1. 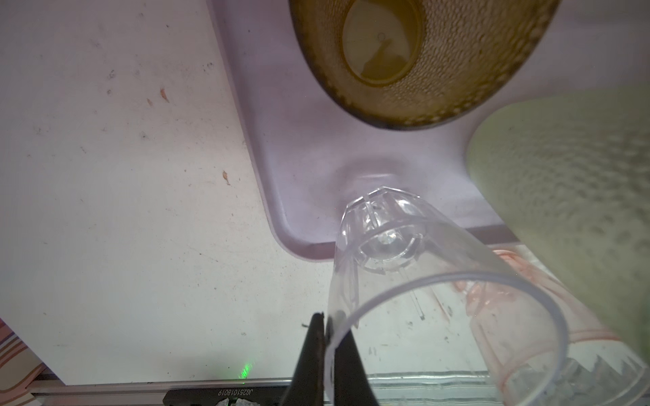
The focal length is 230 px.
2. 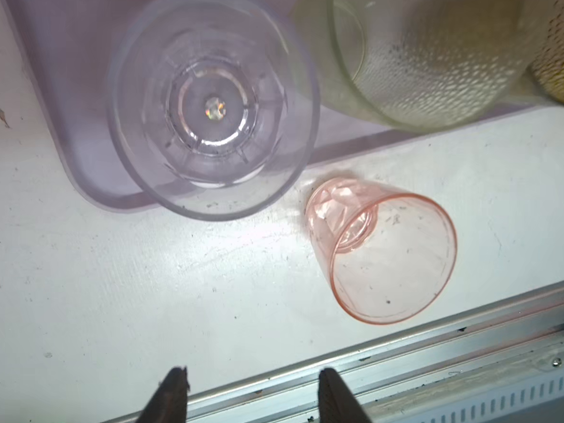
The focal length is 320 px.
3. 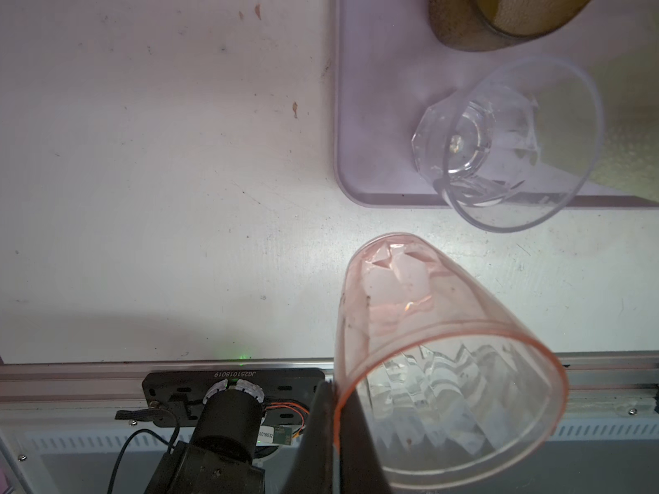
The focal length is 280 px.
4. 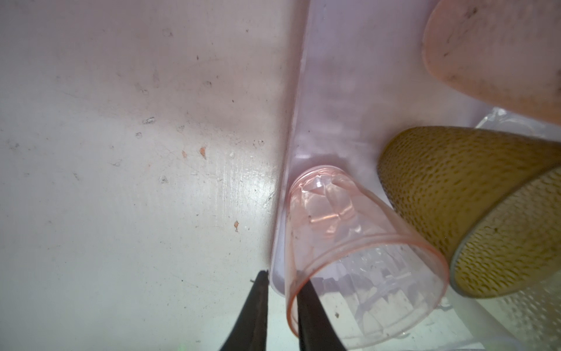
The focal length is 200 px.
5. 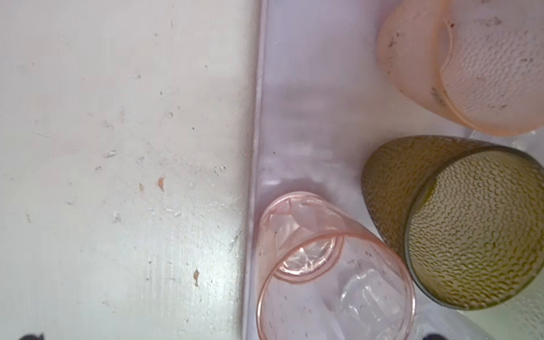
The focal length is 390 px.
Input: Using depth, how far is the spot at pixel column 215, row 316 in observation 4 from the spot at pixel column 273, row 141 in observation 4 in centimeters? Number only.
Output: 19.2
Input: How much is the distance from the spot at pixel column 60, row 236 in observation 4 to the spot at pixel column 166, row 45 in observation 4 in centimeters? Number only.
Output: 15.4
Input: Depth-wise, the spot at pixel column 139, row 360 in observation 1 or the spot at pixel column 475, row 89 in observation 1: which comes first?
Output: spot at pixel column 475, row 89 in observation 1
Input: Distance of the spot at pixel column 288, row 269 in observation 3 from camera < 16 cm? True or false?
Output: False
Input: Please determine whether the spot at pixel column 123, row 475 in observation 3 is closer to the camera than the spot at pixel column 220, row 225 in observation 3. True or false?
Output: False
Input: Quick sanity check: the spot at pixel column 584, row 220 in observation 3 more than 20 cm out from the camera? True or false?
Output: True
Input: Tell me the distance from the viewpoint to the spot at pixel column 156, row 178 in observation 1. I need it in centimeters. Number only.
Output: 17.7
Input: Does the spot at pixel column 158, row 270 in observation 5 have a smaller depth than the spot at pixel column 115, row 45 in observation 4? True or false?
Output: False
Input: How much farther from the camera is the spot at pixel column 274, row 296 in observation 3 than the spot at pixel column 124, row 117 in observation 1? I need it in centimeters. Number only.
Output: 11.8
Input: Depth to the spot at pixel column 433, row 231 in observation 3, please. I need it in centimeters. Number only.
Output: 25.6
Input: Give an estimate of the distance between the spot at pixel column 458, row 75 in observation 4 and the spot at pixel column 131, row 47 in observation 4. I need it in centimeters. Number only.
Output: 16.6
